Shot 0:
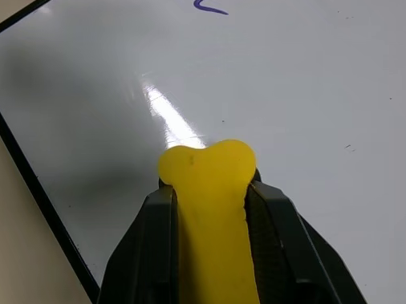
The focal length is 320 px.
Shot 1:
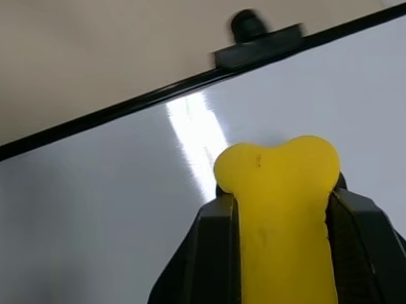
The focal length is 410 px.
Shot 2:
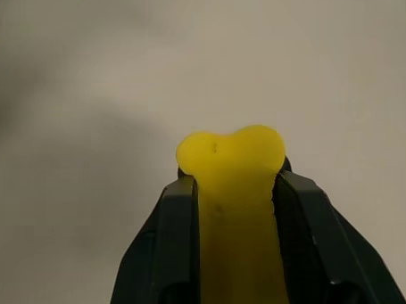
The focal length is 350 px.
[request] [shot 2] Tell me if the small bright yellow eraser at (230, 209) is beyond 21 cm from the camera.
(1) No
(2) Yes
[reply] 1
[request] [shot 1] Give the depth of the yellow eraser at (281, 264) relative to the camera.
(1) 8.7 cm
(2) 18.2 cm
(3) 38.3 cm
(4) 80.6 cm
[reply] 1
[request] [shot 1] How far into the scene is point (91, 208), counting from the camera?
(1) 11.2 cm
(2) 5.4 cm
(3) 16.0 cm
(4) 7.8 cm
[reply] 1
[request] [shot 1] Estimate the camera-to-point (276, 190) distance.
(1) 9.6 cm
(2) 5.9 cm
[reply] 1
